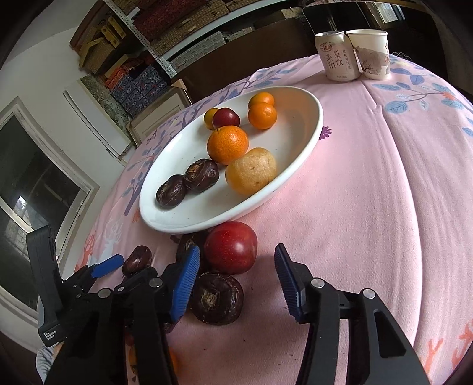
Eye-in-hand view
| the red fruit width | 4 centimeters. |
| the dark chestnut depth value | 11 centimeters. |
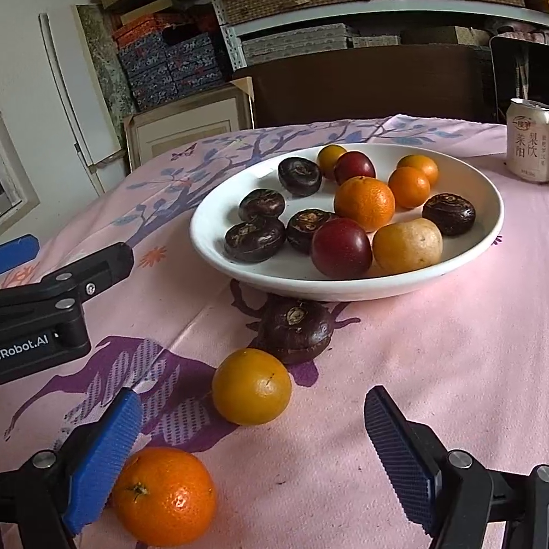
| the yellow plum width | 4 centimeters. |
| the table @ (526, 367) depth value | 13 centimeters. |
